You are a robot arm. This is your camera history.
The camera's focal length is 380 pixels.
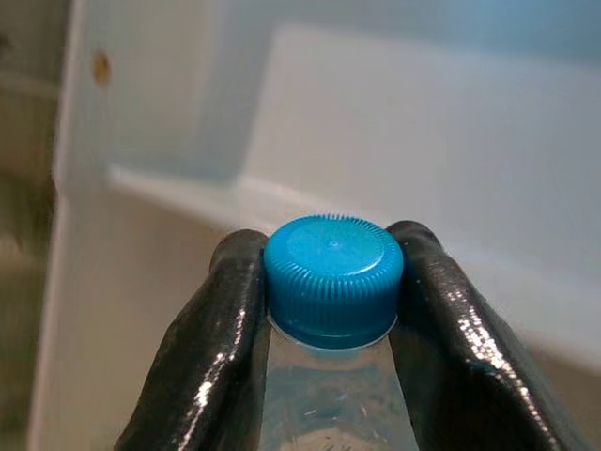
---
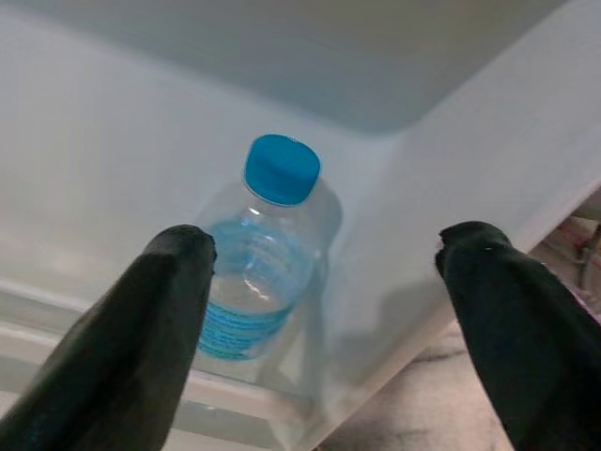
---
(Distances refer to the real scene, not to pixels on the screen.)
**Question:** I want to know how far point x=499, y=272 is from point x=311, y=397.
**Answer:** 5.5 inches.

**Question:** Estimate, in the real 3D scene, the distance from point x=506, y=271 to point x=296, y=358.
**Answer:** 5.9 inches.

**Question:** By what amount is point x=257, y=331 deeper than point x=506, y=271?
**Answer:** 4.5 inches.

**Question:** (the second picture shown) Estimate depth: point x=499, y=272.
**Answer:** 3.0 inches.

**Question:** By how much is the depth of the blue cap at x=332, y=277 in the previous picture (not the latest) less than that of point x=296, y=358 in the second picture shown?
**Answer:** 5.2 inches.

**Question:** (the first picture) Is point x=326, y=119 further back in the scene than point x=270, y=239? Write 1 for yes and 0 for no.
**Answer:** 1

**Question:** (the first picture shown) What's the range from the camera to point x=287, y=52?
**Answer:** 9.5 inches.

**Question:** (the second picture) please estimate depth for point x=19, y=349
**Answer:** 7.7 inches.

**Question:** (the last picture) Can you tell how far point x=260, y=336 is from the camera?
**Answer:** 7.6 inches.

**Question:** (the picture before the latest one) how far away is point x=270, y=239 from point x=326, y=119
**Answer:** 6.5 inches.

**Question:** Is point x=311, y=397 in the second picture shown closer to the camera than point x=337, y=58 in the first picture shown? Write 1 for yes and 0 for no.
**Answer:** 1

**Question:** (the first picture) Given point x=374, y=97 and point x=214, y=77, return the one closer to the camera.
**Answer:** Point x=374, y=97.

